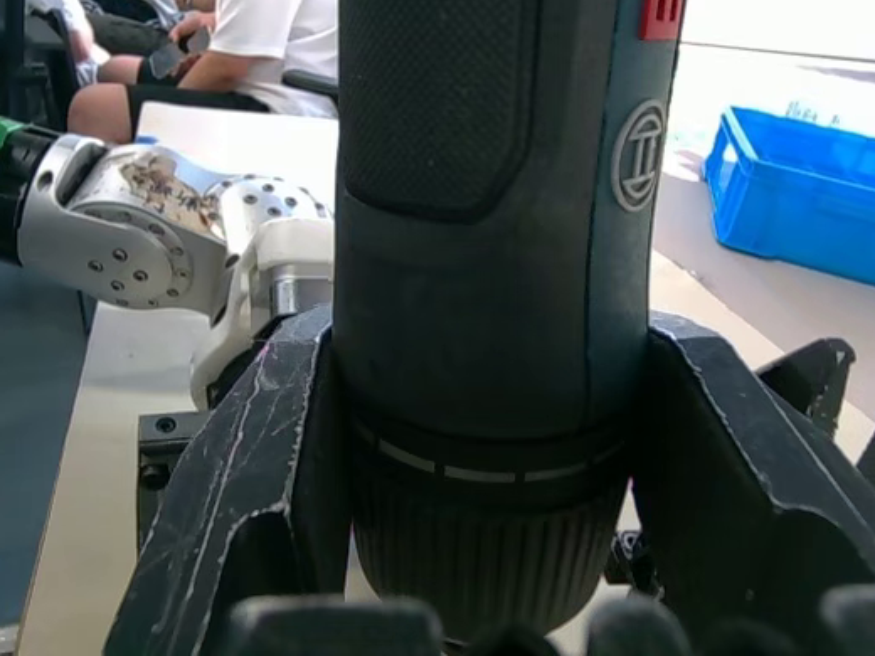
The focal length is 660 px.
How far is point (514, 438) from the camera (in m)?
0.069
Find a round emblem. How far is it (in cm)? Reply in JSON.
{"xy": [640, 147], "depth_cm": 6.3}
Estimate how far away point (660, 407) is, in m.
0.075
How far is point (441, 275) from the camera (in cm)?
6.5
